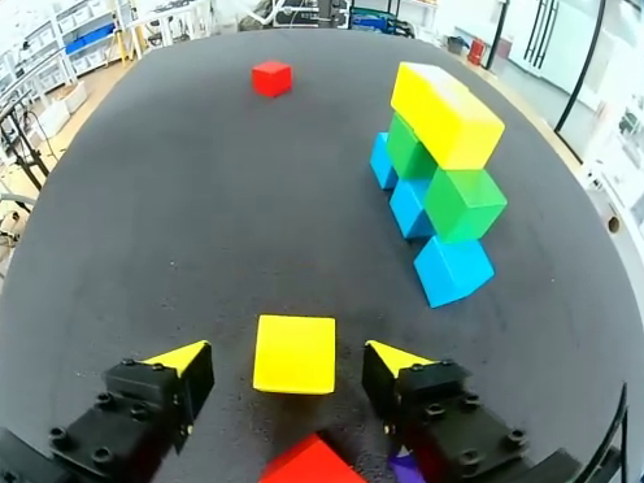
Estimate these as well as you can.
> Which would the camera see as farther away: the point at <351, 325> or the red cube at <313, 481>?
The point at <351, 325>.
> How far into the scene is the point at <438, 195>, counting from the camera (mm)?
126 mm.
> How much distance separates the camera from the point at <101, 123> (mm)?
231 mm.
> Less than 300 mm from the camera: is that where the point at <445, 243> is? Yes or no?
Yes.
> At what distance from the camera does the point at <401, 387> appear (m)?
0.072 m.
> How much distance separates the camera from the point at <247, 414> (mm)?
104 mm.
